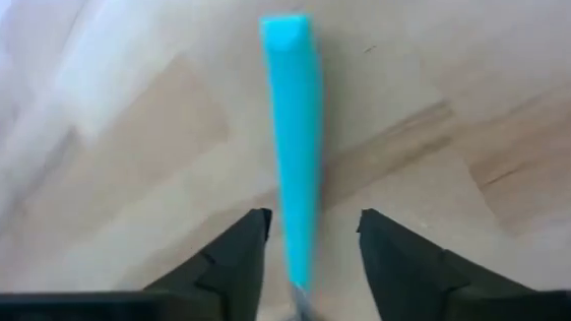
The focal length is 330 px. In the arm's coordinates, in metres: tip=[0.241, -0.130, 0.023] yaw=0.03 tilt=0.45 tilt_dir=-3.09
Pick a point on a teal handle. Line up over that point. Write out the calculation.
Teal handle: pixel (292, 121)
Spot straight below the gripper: (352, 186)
Error right in the picture: about -0.019 m
Error up in the picture: about 0.030 m
Picture right, in the arm's axes = (cos(yaw), sin(yaw)) = (cos(0.03), sin(0.03)) = (1.000, 0.030)
Picture up, in the arm's axes = (-sin(yaw), cos(yaw)) = (-0.030, 1.000)
Move = error right * picture right + error up * picture up = -0.019 * (1.000, 0.030) + 0.030 * (-0.030, 1.000) = (-0.020, 0.029) m
New position = tip + move = (0.241, -0.130) + (-0.020, 0.029) = (0.221, -0.101) m
Distance to move = sqrt((-0.020)^2 + 0.029^2) = 0.035 m
Lined up before moving (within 0.02 m)? 0.035 >= 0.02, so no
